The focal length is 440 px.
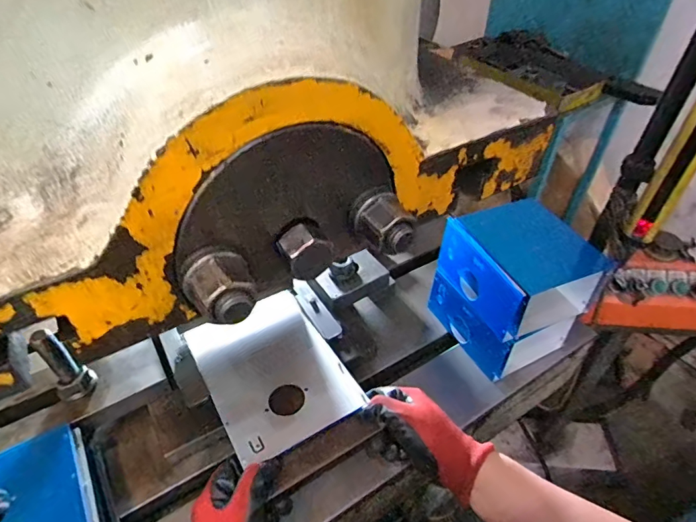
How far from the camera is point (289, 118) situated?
8.84 inches

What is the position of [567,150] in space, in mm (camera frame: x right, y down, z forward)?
(858, -433, 1729)

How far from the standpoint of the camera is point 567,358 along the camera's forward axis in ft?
2.09

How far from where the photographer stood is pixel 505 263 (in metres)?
0.62

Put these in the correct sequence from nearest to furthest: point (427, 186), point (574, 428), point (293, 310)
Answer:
point (427, 186) → point (293, 310) → point (574, 428)

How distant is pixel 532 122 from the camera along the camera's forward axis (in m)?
0.34

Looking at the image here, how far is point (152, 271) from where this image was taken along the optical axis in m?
0.23

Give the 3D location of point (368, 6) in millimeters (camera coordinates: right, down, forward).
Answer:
(12, -152, 265)

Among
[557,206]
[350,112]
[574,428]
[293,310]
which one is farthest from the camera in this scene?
[557,206]

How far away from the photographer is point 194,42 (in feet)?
0.70

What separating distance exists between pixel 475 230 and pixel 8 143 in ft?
1.77

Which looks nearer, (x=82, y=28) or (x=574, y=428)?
(x=82, y=28)

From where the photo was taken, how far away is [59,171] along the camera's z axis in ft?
0.74

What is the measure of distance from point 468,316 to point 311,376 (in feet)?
0.73

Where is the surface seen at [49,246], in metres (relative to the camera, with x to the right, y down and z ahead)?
(-0.146, -0.007, 0.217)

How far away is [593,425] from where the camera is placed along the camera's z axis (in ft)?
4.91

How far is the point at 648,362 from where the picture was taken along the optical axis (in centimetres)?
163.3

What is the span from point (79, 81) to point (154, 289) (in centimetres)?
10.7

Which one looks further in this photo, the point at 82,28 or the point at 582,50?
the point at 582,50

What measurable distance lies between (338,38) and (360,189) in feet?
0.29

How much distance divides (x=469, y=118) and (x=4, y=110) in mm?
286

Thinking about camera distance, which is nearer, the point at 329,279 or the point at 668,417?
the point at 329,279

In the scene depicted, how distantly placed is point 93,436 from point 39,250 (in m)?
0.39
